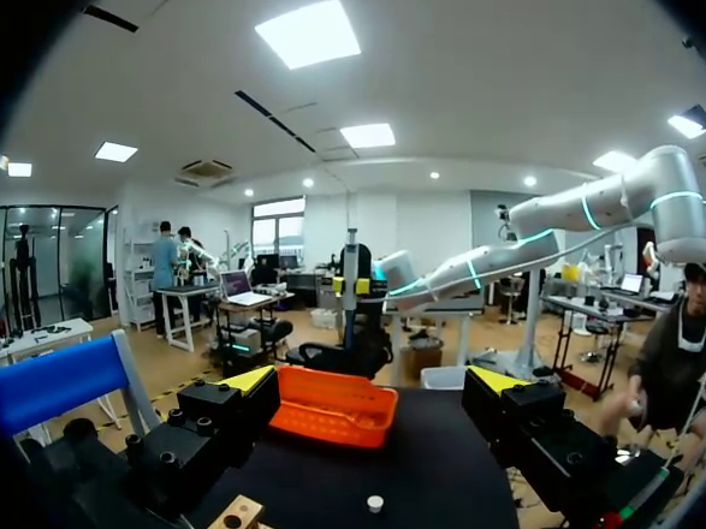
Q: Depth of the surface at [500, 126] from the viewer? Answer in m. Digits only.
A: 2.32
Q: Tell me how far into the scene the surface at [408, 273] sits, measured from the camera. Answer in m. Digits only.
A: 0.67
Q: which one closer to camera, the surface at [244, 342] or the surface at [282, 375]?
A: surface at [282, 375]
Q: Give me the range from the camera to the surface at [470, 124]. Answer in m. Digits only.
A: 2.43
